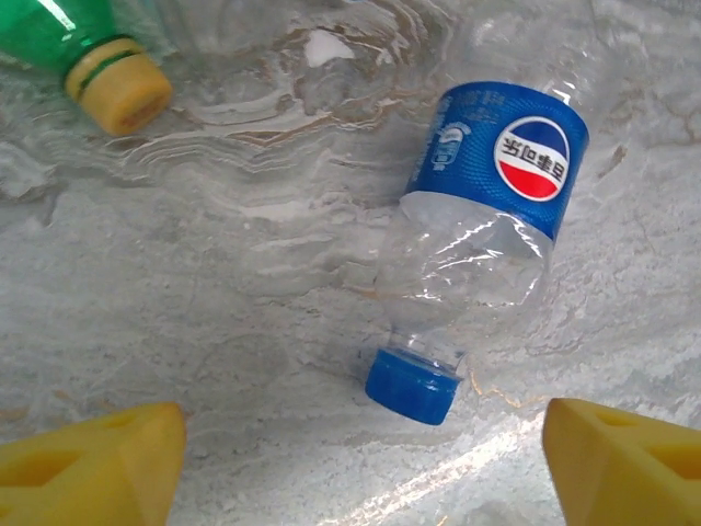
Listing the green bottle at pixel column 69, row 38 and the blue label at pixel column 507, row 145 by position from left to right, someone accidentally reversed the order. Which ended up last, the blue label at pixel column 507, row 145 or the green bottle at pixel column 69, row 38?
=> The green bottle
Which side of the blue label at pixel column 507, row 145 do I nudge, right or left, so it ends up farther from the middle of the image?
=> Left
If a vertical crop line were drawn between the round logo at pixel column 531, row 148 and the green bottle at pixel column 69, row 38, which side, left or right, should you keep to retain the green bottle at pixel column 69, row 38?
=> Left
If this image were rotated 180 degrees, which side of the round logo at pixel column 531, row 148 would the gripper be on, right or left?
=> Right
